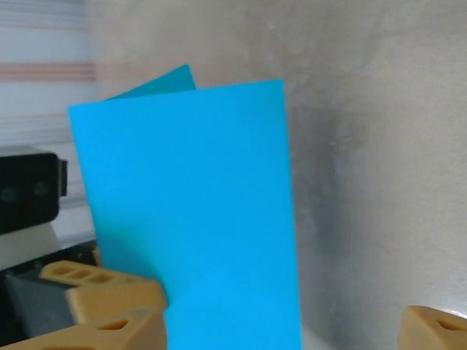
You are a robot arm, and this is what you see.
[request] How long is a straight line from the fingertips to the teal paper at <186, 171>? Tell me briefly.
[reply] About 8.6 cm.
